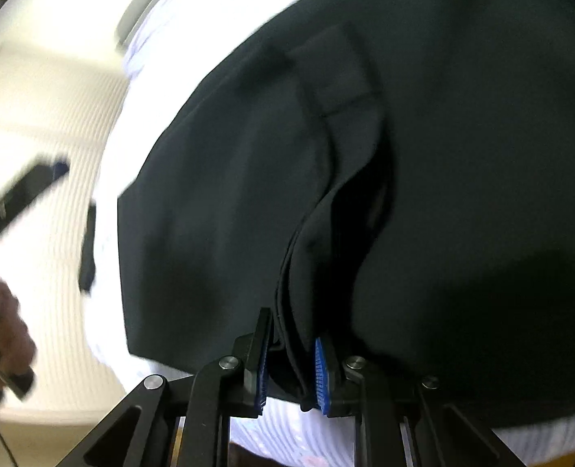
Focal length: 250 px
> Depth to the pants at (449,170), please.
A) 44 millimeters B) 92 millimeters
B)
> Range to the spot at pixel (392,170)?
A) 174 millimeters B) 108 millimeters C) 278 millimeters D) 68 millimeters
B)
> Estimate the camera's range to the spot at pixel (181,44).
A) 173 millimeters B) 434 millimeters C) 109 millimeters D) 274 millimeters
B)
> i need the depth for the spot at pixel (186,333)
A) 624 millimeters B) 1211 millimeters C) 166 millimeters D) 322 millimeters
C)
> At what distance from the camera does the spot at pixel (350,79) appear?
A) 123 millimeters B) 194 millimeters
A)
> What distance is the spot at pixel (484,304) from the camera at?
A) 76 millimeters B) 49 millimeters C) 32 millimeters
A)
